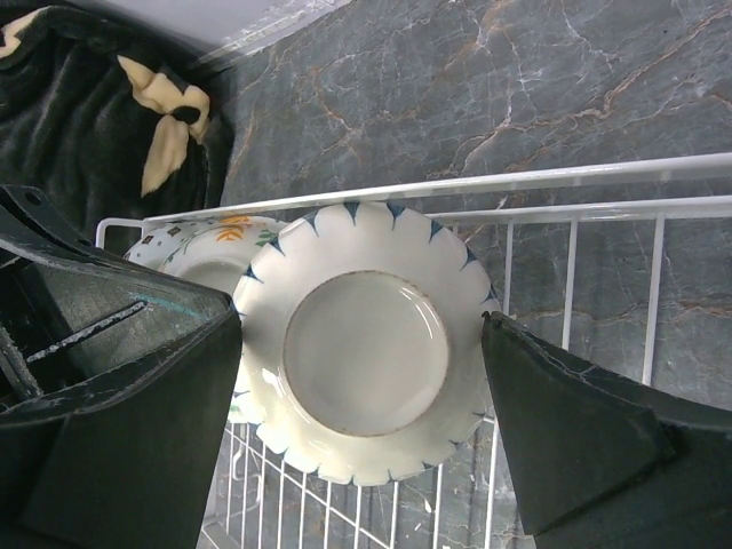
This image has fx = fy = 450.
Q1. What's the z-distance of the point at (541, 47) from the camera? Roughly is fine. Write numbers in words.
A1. Twenty-one centimetres.

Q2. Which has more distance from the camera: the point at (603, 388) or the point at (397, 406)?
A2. The point at (397, 406).

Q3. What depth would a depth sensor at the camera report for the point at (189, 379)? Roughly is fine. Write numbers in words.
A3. Ten centimetres.

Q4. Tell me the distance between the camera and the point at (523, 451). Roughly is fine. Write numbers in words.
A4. Eleven centimetres.

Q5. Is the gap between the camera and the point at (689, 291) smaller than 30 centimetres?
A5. Yes.

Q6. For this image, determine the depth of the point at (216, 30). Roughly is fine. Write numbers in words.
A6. Forty-one centimetres.

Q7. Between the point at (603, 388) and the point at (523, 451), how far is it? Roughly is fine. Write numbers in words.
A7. Three centimetres.

